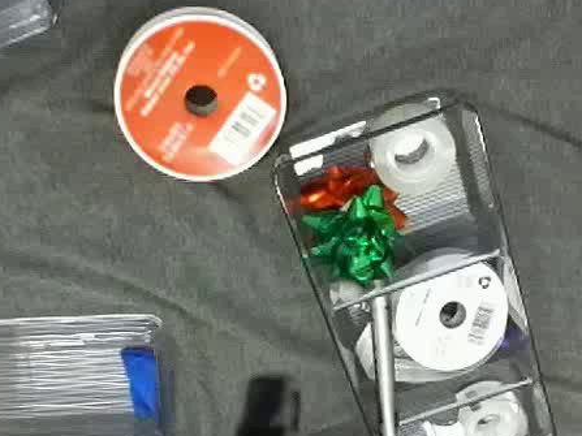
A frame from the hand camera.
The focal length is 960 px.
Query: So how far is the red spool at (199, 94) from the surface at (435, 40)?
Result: 14.7 cm
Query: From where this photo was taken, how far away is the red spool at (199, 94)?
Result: 58.1 cm
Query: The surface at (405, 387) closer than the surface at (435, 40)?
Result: nope
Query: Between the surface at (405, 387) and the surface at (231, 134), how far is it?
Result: 24.6 cm
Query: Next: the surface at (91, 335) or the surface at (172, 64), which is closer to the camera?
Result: the surface at (172, 64)
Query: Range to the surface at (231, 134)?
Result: 59.0 cm
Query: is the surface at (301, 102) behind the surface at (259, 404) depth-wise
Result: yep
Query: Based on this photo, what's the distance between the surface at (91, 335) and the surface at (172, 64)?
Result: 21.0 cm
